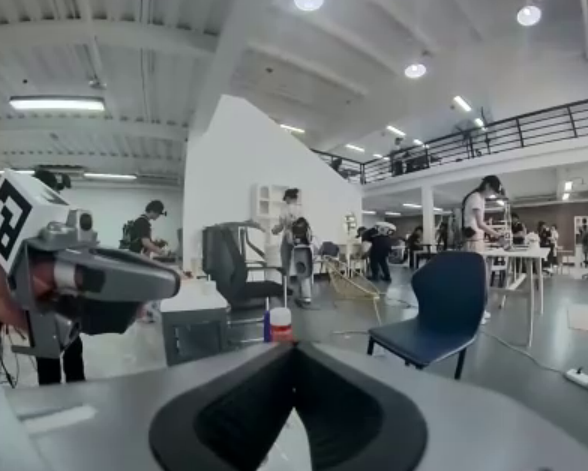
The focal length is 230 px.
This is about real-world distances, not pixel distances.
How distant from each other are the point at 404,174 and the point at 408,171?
264 mm

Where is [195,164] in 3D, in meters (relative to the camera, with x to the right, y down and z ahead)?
(-1.378, -0.994, 2.940)

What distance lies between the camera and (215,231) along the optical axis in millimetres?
2569

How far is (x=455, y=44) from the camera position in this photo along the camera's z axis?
3.698 m

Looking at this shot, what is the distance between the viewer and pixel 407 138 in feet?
21.163

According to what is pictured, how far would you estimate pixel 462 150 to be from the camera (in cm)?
477.4

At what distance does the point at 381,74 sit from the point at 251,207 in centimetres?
540.3

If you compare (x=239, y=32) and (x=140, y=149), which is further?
(x=140, y=149)

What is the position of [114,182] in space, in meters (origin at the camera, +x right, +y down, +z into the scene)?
(-4.088, -1.196, 4.304)

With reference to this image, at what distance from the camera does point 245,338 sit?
6.149 feet

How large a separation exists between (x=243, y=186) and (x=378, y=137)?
5513 mm

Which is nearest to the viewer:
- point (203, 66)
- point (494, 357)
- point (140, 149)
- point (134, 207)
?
point (494, 357)

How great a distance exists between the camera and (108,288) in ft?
0.472

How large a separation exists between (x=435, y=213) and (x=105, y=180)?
864.3cm

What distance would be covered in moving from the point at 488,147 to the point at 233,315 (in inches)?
250.31

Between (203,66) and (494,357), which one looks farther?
(203,66)

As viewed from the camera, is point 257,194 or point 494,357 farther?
point 257,194

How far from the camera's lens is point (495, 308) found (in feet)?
7.186

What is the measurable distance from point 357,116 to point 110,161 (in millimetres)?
6953

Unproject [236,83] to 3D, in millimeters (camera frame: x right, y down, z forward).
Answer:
(-1725, -4482, 5798)

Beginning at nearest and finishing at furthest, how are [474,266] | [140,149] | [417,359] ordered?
1. [417,359]
2. [474,266]
3. [140,149]

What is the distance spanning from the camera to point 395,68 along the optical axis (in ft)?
16.349

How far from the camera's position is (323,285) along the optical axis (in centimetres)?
408.8
